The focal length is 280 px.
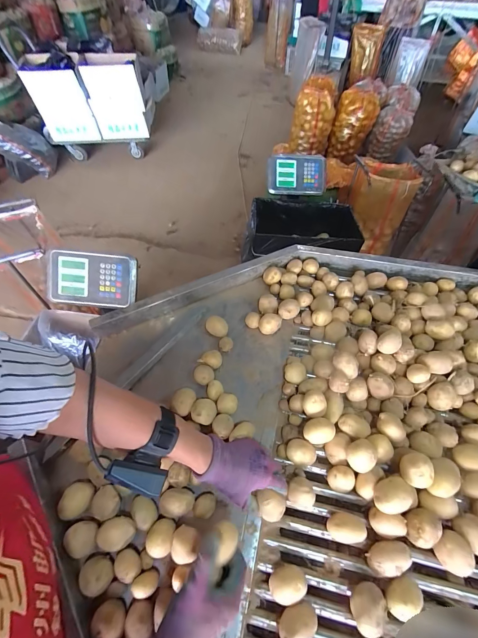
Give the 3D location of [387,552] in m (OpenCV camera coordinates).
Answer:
(0.220, 0.347, 0.394)

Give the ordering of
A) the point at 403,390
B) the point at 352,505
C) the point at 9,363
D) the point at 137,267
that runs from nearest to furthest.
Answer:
1. the point at 9,363
2. the point at 352,505
3. the point at 403,390
4. the point at 137,267

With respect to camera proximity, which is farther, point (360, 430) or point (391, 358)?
point (391, 358)

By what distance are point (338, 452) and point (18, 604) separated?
17.48 inches

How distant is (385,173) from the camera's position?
1351 mm

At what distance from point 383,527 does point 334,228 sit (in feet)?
3.435

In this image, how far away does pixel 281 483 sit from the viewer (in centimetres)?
44.0

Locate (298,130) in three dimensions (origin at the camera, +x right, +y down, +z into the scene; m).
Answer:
(0.458, -1.432, 2.219)

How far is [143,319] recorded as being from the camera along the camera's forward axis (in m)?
0.697

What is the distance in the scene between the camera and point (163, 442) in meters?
0.359

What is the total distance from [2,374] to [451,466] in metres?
0.619

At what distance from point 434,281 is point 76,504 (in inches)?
36.28

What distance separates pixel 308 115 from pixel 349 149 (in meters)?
0.420

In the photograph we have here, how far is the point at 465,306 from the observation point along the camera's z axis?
652 millimetres

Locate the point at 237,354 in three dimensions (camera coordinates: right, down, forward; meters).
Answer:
(-0.002, 0.087, 0.661)

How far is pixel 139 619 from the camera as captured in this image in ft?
1.225

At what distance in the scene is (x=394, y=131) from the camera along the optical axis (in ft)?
6.855

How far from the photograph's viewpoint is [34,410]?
0.273 m

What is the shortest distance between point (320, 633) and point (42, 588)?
0.373 metres

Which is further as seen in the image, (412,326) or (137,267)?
(137,267)

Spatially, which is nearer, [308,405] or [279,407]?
[308,405]

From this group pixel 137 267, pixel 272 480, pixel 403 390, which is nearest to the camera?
pixel 272 480

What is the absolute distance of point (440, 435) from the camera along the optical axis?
0.499 m
